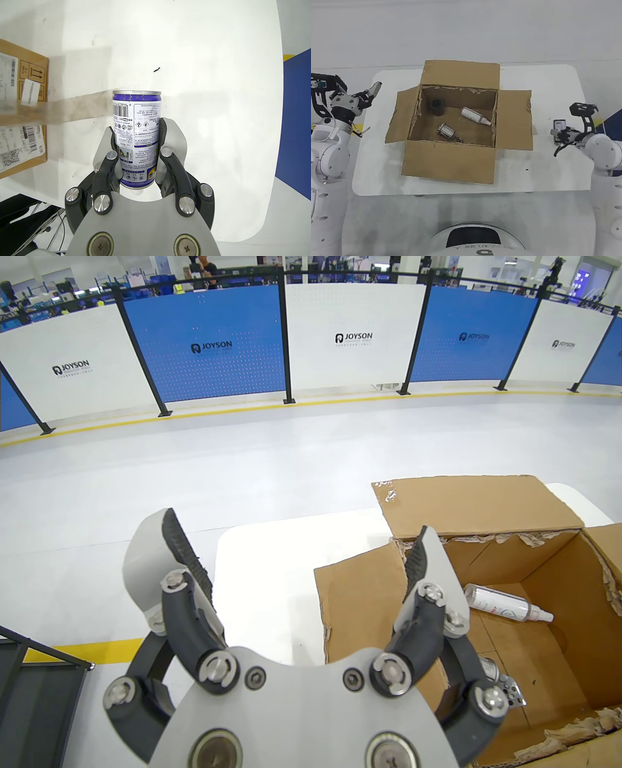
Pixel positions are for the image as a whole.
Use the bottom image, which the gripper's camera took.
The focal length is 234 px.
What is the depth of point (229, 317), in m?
2.082
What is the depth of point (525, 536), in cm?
31.6
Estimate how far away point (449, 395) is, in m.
2.780
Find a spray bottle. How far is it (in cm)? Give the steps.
Position in the image: (505, 606)
Opposite edges: (504, 617), (511, 594)
Size in pixels = sqrt((511 - 504)**2 + (617 - 594)**2) = 24 px
True size ~ 3.9 cm
Depth = focal length * true size / size in pixels = 234 * 3.9 / 24 = 38.0 cm
